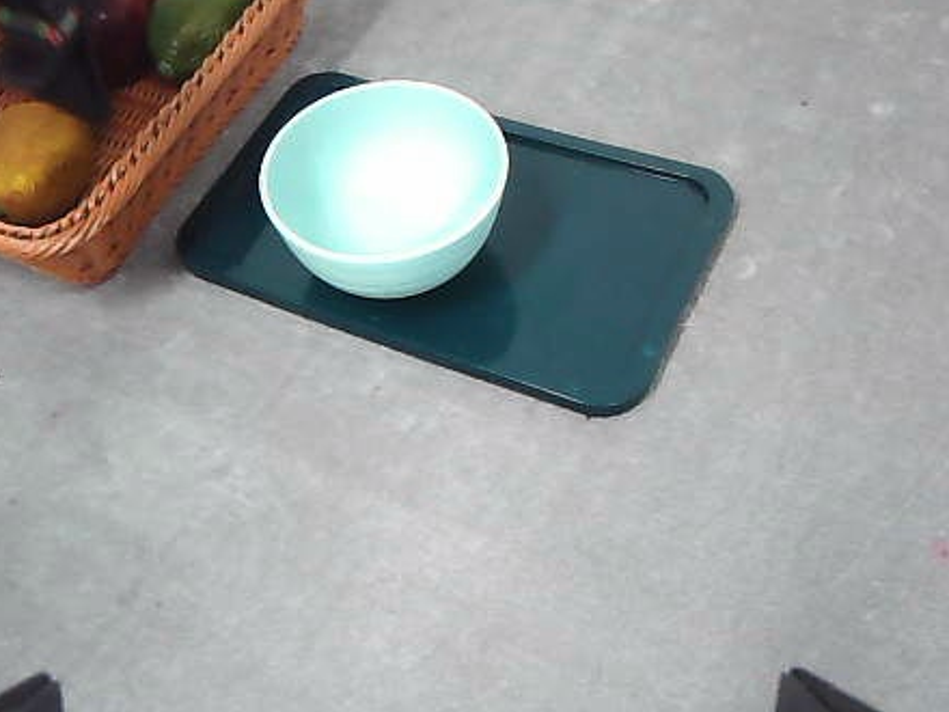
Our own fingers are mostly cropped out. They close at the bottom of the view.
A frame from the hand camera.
Q1. Is the mint-teal bowl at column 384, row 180 left or right of the gripper, and by how much, in millimetres?
A1. 18 left

Q2. How much reach is still needed along the approach axis to get level with the mint-teal bowl, in millimetres?
A2. 431

